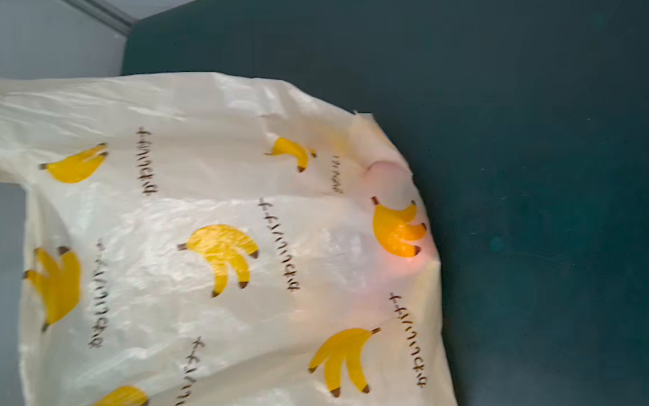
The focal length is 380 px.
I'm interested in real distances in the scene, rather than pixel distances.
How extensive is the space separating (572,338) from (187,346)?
0.32 meters

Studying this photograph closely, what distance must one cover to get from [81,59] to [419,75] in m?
0.67

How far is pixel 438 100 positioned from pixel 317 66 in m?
0.20

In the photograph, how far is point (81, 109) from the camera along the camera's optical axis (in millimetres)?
358

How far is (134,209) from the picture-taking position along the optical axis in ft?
1.06

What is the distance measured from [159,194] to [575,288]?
13.91 inches

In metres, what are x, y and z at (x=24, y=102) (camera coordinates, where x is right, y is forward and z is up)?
(-0.229, 0.356, 0.070)

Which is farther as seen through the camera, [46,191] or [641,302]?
[46,191]

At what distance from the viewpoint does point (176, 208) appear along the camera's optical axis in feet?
1.05

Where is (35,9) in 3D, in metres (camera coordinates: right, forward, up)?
(-0.477, 0.780, 0.298)

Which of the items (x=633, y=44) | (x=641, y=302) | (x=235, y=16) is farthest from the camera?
(x=235, y=16)

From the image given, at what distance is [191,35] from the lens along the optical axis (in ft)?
2.51

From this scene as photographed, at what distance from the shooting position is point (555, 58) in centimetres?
36.4

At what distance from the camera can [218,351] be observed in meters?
0.31

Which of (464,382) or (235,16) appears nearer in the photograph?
(464,382)

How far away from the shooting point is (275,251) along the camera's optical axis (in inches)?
12.55

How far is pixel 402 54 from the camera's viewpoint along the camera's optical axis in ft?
1.57

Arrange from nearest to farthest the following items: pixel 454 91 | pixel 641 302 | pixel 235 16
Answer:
pixel 641 302 → pixel 454 91 → pixel 235 16

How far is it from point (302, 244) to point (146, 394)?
6.11 inches

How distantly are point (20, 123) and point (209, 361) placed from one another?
0.736ft

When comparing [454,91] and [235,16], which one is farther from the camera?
[235,16]

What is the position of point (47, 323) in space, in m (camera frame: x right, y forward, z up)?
(-0.203, 0.320, -0.086)

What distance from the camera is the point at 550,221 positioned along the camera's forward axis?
1.079ft
